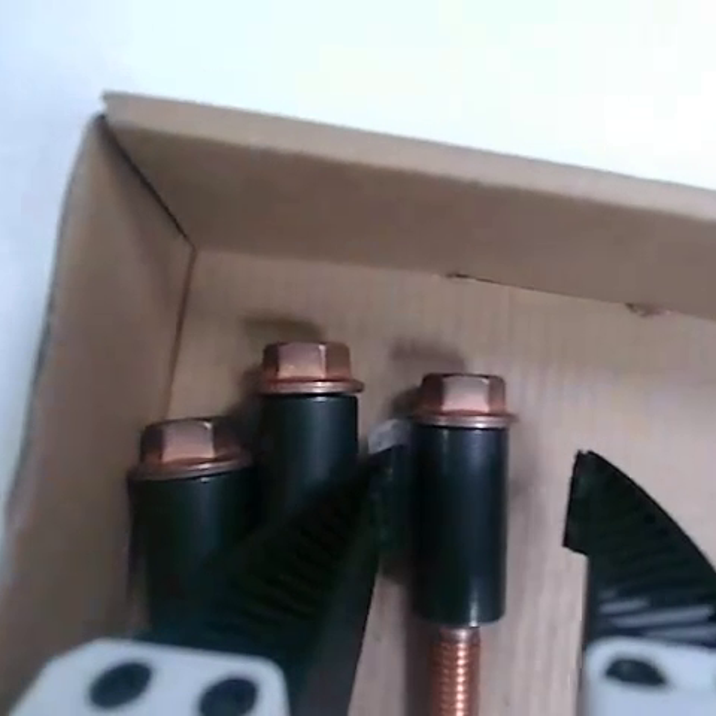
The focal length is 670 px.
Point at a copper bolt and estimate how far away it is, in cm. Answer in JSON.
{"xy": [308, 369], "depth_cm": 12.5}
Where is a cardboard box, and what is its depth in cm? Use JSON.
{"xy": [224, 231], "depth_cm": 12.9}
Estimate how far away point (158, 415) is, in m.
0.134
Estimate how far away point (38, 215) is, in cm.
13.3
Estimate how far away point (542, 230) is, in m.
0.110
